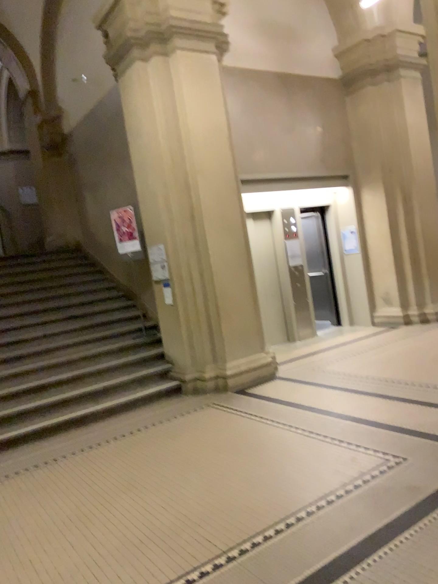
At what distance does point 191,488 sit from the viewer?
3.26 metres

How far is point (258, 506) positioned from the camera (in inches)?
114

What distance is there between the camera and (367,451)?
11.2 feet

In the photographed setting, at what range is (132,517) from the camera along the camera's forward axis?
3.00 meters

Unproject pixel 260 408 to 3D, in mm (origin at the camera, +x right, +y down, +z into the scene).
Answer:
(418, 1218, 4805)

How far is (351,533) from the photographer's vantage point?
8.14 feet

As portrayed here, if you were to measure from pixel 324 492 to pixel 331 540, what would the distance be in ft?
1.59

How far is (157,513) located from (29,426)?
2.31 m

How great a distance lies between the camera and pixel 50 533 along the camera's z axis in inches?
117

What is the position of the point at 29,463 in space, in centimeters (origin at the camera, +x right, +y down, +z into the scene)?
(-164, 155, 423)

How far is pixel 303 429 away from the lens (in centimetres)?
407

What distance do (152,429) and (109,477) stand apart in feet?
3.19

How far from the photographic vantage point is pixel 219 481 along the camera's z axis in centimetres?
330

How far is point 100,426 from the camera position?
16.1 feet

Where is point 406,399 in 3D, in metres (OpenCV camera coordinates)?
(1.71, 1.04, 4.41)
